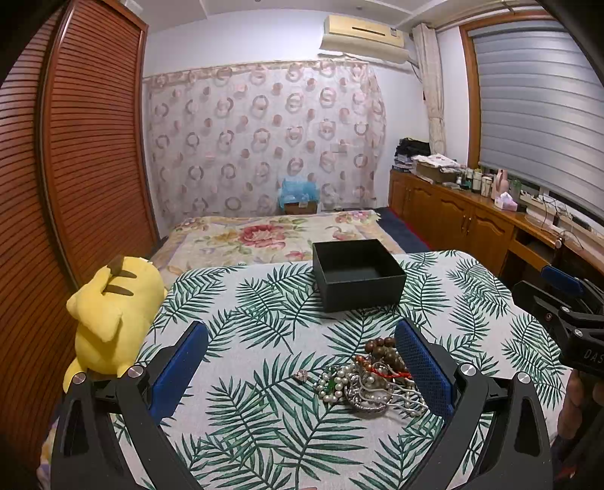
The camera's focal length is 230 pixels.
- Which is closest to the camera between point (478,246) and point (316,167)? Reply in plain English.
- I'd say point (478,246).
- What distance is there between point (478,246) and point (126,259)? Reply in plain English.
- 5.9 feet or so.
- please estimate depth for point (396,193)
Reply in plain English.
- Looks like 7.1 feet.
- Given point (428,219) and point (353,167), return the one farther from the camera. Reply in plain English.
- Point (353,167) is further away.
